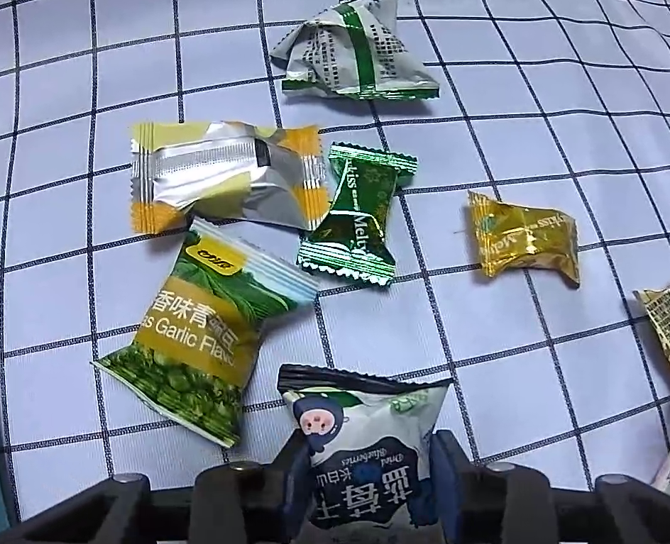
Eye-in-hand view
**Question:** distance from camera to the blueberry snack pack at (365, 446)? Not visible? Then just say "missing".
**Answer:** 13.5cm.

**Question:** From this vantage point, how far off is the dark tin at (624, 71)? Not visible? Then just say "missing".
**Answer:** missing

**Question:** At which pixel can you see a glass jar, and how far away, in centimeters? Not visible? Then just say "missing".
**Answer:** missing

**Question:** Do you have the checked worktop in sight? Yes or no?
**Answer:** Yes.

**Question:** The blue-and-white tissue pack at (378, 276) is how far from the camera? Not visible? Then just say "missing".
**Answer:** missing

